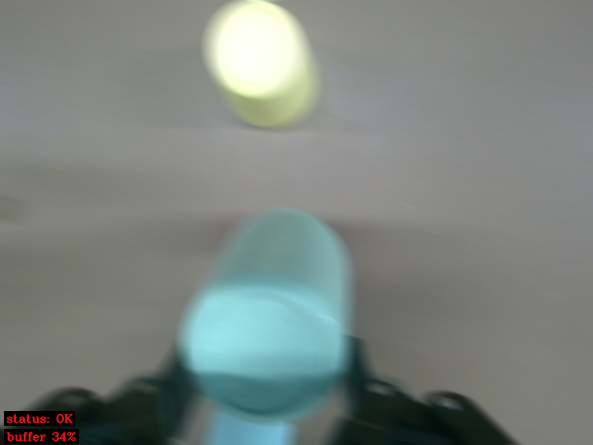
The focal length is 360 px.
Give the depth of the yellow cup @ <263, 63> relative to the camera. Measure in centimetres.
about 21.4cm

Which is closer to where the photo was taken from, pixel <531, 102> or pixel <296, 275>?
pixel <296, 275>

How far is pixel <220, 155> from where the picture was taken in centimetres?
about 30.4cm

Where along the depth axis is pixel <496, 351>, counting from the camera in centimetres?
about 32.4cm

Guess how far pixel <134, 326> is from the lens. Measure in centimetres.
about 32.9cm

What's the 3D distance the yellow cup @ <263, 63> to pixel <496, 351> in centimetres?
about 31.3cm

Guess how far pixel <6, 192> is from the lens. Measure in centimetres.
about 31.3cm

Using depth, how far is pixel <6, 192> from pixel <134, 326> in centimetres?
about 16.3cm

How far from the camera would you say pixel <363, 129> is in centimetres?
about 29.8cm

